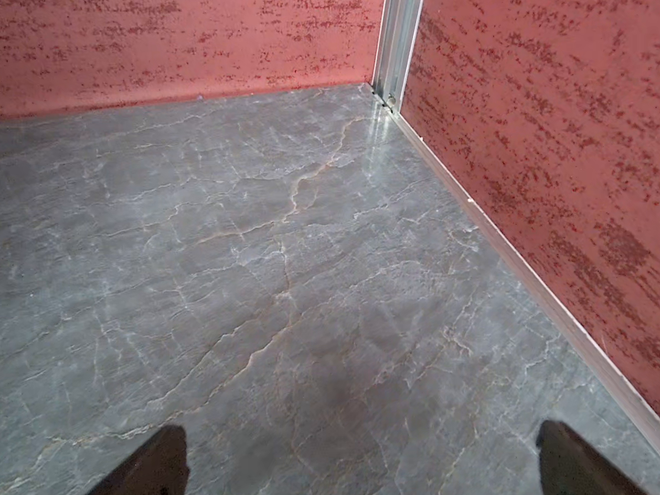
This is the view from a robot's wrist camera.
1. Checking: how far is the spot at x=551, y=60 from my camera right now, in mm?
The camera is 279 millimetres from the spot at x=551, y=60.
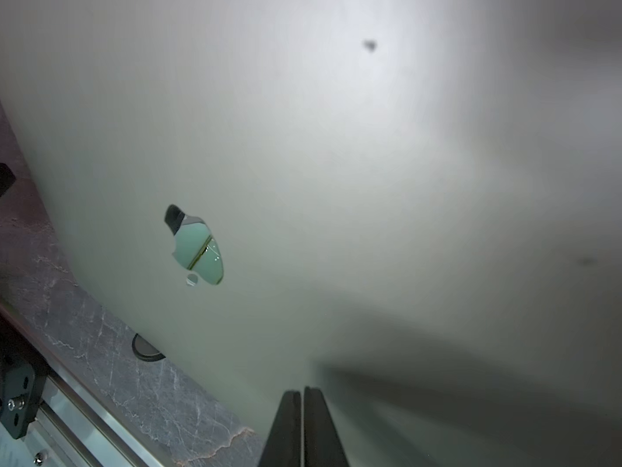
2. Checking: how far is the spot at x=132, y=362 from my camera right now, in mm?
The camera is 219 millimetres from the spot at x=132, y=362.
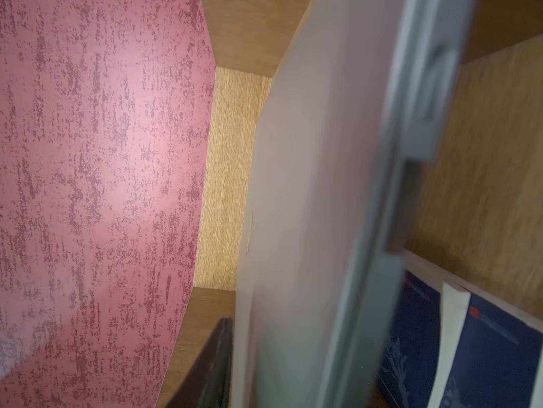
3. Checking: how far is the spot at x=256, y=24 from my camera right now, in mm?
The camera is 190 millimetres from the spot at x=256, y=24.
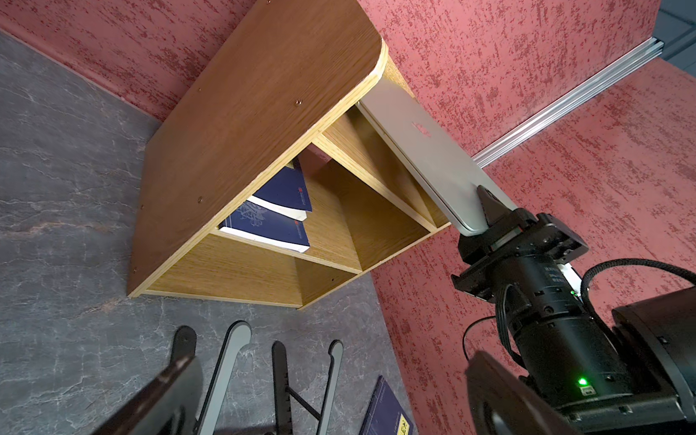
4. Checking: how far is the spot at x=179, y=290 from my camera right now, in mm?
The camera is 389 millimetres from the spot at x=179, y=290.
